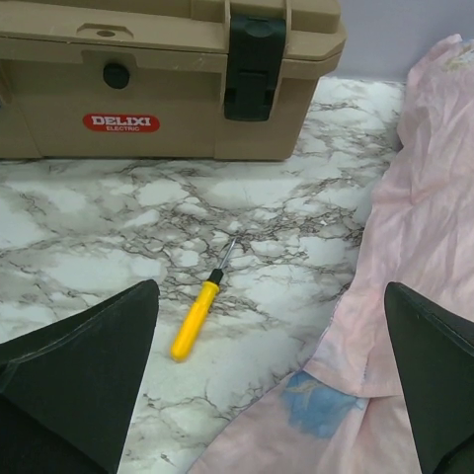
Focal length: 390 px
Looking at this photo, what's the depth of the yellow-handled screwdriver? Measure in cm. 37.6 centimetres
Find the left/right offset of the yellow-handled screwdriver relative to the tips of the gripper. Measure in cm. left 8.0 centimetres
